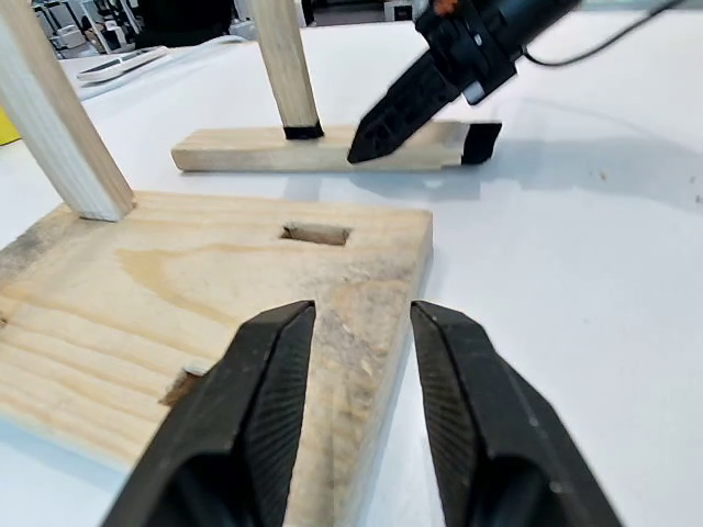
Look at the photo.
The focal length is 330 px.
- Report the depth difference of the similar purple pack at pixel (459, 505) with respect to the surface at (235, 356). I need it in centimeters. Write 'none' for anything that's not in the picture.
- none
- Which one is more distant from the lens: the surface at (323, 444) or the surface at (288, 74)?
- the surface at (288, 74)
